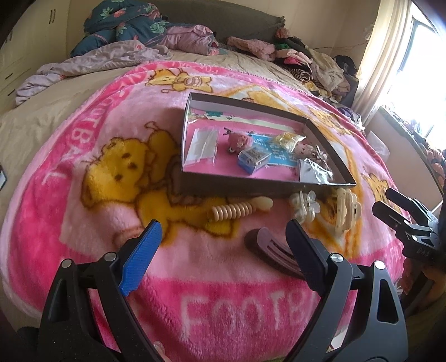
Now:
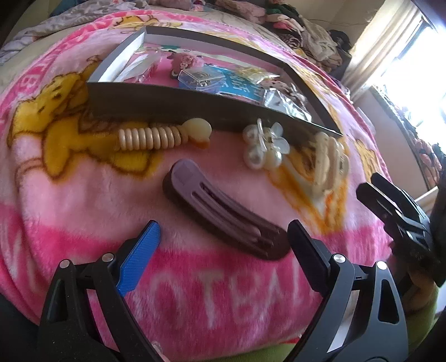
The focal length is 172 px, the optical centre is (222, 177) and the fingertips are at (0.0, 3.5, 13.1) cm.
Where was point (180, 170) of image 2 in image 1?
[260, 235]
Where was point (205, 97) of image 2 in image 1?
[266, 181]
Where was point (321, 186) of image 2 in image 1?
[341, 227]
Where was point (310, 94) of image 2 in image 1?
[331, 150]
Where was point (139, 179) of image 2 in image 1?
[228, 239]
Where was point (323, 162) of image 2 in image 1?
[342, 210]
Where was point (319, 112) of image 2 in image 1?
[338, 166]
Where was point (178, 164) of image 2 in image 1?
[259, 231]
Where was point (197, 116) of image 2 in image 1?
[262, 194]
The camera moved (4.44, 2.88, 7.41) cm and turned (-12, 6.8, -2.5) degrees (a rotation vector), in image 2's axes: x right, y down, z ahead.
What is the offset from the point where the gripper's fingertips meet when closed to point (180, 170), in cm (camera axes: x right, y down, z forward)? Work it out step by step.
Same point in image 1: (260, 235)
Lens distortion: small
With the camera's turn undone = (260, 235) rotated by (12, -6.8, 2.5) degrees = (236, 197)
Shift in x = 236 - 180 = 56 px
Pixels from centre = 236 - 222 = 14 px
Depth = (focal length * move right - pixels from centre * move ahead) / shift = (172 * 4.44 - 14 * 7.41) / 56 = (763.68 - 103.74) / 56 = 659.94 / 56 = 11.8 cm
Right of the camera = (x - centre x) * depth / focal length = (180 - 222) * 11.8 / 172 = -2.9 cm
Down from the camera = (y - centre y) * depth / focal length = (170 - 177) * 11.8 / 172 = -0.5 cm
Offset = (right, down, depth) - fingertips = (-2.9, -0.5, 11.8) - (0.0, 3.5, 13.1) = (-2.9, -4.0, -1.3) cm
Between the fingers? no
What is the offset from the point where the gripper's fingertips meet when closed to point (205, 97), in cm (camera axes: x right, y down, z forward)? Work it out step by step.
Same point in image 1: (266, 181)
Lens distortion: too large to triangulate
Estimated depth ≈ 12.2 cm
Right of the camera ≈ -1.3 cm
Down from the camera ≈ -6.2 cm
Offset = (right, down, depth) - fingertips = (-1.3, -6.2, 12.2) - (0.0, 3.5, 13.1) = (-1.3, -9.7, -0.9) cm
Between the fingers? no
